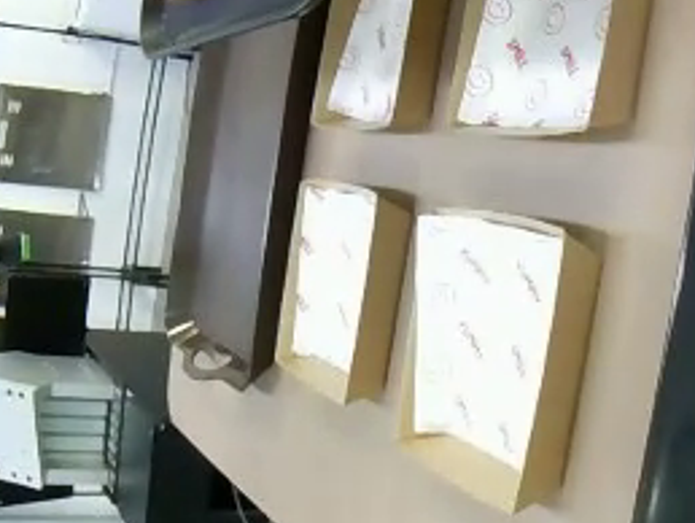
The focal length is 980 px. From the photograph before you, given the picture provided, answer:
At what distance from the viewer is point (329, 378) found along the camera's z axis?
2.265ft

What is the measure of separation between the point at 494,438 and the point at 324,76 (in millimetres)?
391

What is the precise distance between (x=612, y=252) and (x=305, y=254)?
336mm

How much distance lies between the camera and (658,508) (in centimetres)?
38.0

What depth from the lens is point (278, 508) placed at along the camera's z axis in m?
0.797

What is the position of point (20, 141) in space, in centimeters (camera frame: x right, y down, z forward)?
(-137.8, -52.2, 395.9)

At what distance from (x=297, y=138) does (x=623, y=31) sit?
41.2 centimetres

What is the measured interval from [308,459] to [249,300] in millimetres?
166

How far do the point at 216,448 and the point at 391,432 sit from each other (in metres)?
0.365

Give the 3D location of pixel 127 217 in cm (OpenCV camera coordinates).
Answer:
(-95.5, -20.4, 419.0)

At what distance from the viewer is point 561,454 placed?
1.528 feet

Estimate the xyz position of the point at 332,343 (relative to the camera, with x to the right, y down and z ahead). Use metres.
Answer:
(-0.011, 0.057, 0.688)

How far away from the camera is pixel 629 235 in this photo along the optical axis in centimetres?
44.6

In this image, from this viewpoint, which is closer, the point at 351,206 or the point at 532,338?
the point at 532,338

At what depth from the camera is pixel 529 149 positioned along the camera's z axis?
0.527 meters

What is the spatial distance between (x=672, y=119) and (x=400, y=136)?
0.265 m

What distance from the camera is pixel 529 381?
1.543 feet

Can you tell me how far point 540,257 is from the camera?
1.546 ft

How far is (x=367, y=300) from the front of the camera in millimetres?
643
